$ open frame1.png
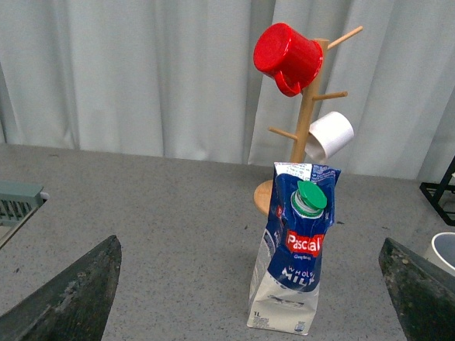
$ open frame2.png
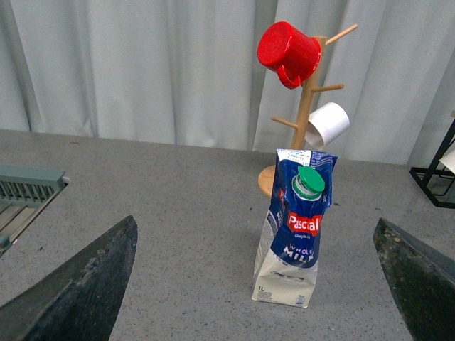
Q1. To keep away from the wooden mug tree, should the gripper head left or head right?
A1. left

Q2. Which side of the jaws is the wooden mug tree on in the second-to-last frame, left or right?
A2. right

